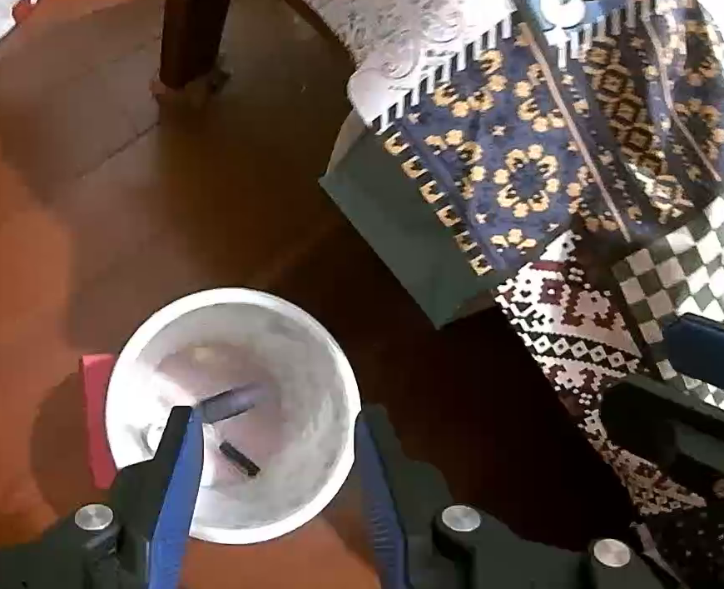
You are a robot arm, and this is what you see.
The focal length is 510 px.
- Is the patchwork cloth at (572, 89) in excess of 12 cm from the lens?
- Yep
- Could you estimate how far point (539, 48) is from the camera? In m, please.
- 0.233 m
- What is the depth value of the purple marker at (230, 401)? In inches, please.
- 19.4 in
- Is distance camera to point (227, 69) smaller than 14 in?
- Nope
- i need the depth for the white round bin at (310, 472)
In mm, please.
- 397 mm
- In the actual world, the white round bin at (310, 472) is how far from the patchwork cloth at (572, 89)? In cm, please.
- 33.4 cm
